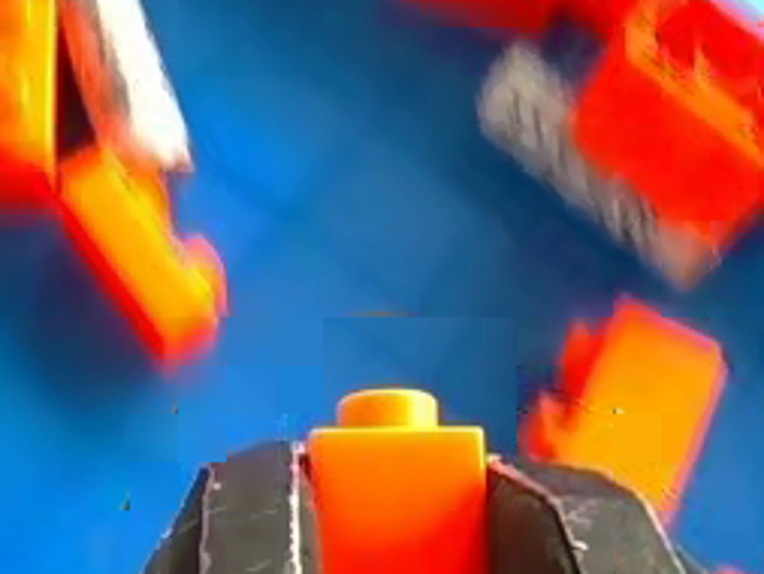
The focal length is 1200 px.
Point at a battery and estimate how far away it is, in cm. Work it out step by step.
Position in the image: (125, 86)
Endpoints: (70, 56), (149, 27)
Span in pixels = sqrt((149 - 70)**2 + (56 - 27)**2) = 84 px
Actual span ~ 1.4 cm
Distance from the camera = focal length * actual span / span in pixels = 1200 * 1.4 / 84 = 20.0 cm
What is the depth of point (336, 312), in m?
0.202
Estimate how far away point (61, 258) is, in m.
0.195
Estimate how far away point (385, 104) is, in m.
0.214
